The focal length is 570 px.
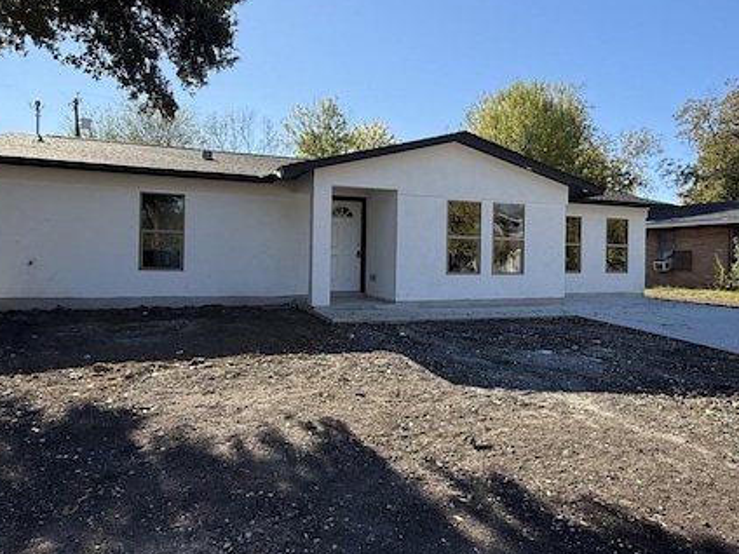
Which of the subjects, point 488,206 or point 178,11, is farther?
point 488,206

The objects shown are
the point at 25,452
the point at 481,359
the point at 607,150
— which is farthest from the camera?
the point at 607,150

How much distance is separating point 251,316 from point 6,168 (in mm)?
5375

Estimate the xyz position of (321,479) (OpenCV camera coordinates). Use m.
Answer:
(-0.30, 1.34, 3.96)

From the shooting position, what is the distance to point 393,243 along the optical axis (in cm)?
1194

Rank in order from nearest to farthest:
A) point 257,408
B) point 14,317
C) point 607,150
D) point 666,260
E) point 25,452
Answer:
point 25,452, point 257,408, point 14,317, point 666,260, point 607,150

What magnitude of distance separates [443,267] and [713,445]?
26.0ft

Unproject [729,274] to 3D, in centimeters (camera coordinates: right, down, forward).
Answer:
(1298, -8, 1940)

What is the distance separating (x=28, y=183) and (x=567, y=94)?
82.5 ft

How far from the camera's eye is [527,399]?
228 inches

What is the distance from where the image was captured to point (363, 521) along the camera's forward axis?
11.1ft

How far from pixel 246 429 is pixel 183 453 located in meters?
0.64

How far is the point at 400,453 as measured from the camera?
442 cm

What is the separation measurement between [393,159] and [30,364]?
715 centimetres

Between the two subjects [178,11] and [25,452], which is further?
[178,11]

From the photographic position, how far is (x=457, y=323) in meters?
10.7

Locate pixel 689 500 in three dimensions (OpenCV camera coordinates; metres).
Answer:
(2.02, 1.40, 3.53)

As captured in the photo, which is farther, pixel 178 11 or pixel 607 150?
pixel 607 150

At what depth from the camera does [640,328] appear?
1020cm

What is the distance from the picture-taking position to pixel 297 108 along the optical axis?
32.7 metres

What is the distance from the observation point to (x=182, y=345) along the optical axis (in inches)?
335

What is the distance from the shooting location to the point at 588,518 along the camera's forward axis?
333 centimetres

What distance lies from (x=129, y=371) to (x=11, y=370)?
4.38 ft
